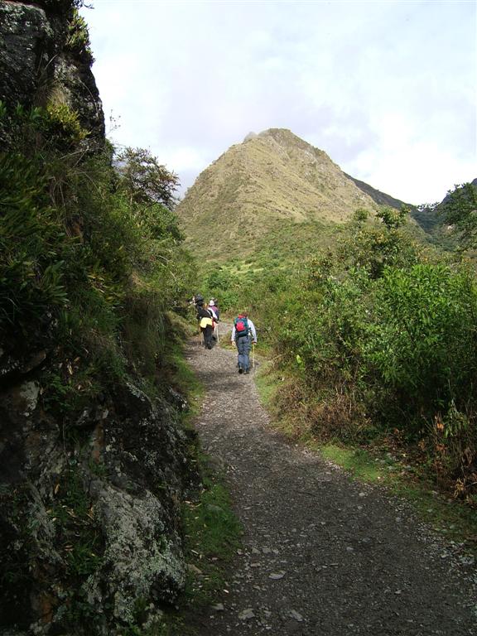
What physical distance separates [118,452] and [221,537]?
1886 millimetres

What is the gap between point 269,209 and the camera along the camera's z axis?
73.1 m

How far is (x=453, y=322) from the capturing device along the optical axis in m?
6.18

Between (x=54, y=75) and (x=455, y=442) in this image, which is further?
(x=54, y=75)

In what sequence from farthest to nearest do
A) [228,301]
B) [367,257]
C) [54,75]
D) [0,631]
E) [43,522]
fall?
[228,301] → [367,257] → [54,75] → [43,522] → [0,631]

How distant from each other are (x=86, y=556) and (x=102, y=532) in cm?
26

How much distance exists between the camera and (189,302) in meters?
20.6

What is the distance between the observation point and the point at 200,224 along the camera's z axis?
253 feet

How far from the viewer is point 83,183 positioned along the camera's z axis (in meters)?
6.04

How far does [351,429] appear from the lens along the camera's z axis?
7.67 m

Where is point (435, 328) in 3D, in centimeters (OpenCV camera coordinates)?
(298, 16, 645)

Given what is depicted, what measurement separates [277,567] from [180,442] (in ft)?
6.64

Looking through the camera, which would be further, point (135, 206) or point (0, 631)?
point (135, 206)

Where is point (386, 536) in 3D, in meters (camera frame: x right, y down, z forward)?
(1.79, 2.64, 5.15)

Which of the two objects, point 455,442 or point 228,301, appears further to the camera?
point 228,301

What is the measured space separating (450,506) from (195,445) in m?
3.64

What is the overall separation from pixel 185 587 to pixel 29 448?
1957 millimetres

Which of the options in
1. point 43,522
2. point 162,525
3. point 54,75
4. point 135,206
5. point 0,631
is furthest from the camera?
point 135,206

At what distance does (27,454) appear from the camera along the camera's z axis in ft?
10.3

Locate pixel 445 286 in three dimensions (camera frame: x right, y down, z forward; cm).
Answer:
(328, -49, 671)

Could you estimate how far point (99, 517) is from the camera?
11.2 feet

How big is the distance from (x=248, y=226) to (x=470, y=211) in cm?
4780

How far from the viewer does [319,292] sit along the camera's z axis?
47.6 ft
